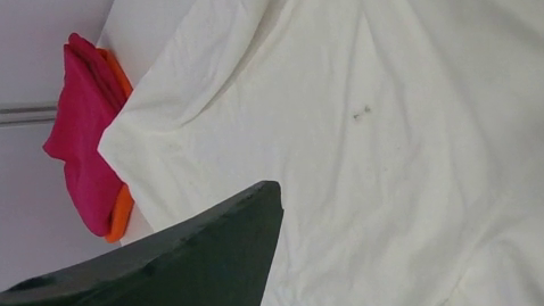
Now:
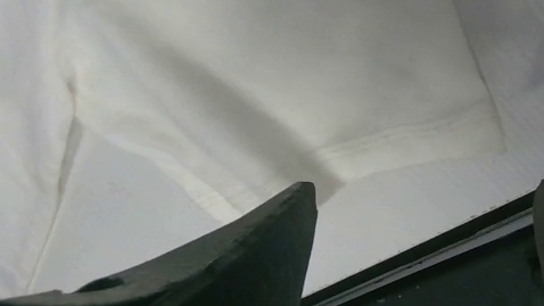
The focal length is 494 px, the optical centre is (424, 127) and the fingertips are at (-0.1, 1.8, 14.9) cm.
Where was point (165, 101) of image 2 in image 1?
out of view
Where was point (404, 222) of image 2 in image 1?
out of view
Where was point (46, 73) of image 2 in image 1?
[454, 269]
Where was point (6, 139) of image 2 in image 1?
[395, 293]
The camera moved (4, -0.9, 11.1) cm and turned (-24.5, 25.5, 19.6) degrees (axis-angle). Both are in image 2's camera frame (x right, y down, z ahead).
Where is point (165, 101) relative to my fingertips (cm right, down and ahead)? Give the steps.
In image 1: out of view, so can't triangulate
Estimated depth ≈ 21.3 cm
Right of the camera = (x − centre x) × depth / focal length = (165 − 424) × 21.3 / 494 = -11.2 cm
Down from the camera = (y − centre y) × depth / focal length = (101 − 127) × 21.3 / 494 = -1.1 cm
Offset = (right, down, depth) − fingertips = (-11.2, -1.1, 21.3) − (-0.1, 1.8, 14.9) = (-11.1, -2.9, 6.4) cm
Between the fingers? no
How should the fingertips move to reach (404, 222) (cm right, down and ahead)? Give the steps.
In image 1: out of view, so can't triangulate
Estimated depth ≈ 23.8 cm
Right of the camera = (x − centre x) × depth / focal length = (404 − 424) × 23.8 / 494 = -1.0 cm
Down from the camera = (y − centre y) × depth / focal length = (222 − 127) × 23.8 / 494 = 4.6 cm
Offset = (right, down, depth) − fingertips = (-1.0, 4.6, 23.8) − (-0.1, 1.8, 14.9) = (-0.9, 2.8, 8.9) cm
Between the fingers? no
